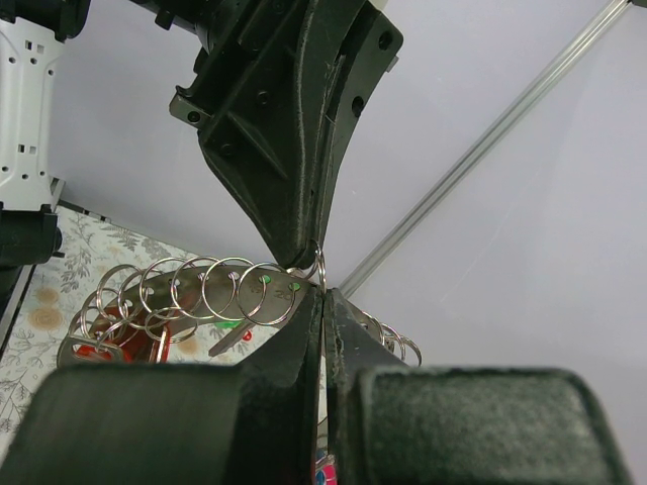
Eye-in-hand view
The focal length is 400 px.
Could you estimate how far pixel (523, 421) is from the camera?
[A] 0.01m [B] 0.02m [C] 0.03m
C
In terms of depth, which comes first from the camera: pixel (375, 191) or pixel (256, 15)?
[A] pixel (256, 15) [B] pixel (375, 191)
A
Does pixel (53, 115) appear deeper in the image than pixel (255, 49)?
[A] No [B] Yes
B
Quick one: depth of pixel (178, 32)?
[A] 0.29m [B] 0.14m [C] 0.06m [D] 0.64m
D
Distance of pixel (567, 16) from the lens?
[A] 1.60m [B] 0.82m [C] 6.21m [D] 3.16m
B
